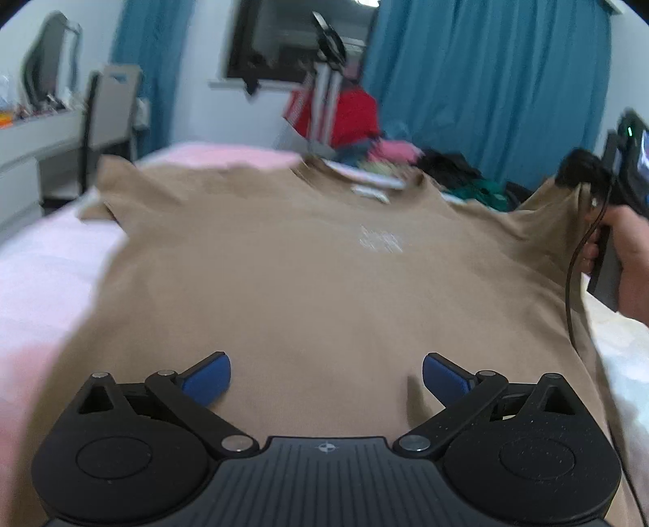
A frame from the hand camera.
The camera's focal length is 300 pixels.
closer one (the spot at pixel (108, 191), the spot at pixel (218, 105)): spot at pixel (108, 191)
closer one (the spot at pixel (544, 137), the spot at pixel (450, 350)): spot at pixel (450, 350)
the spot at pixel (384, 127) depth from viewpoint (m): 1.36
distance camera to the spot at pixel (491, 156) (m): 1.42
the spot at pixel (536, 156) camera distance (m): 1.37
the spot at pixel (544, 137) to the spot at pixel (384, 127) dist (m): 1.02
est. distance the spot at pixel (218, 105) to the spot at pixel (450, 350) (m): 1.73
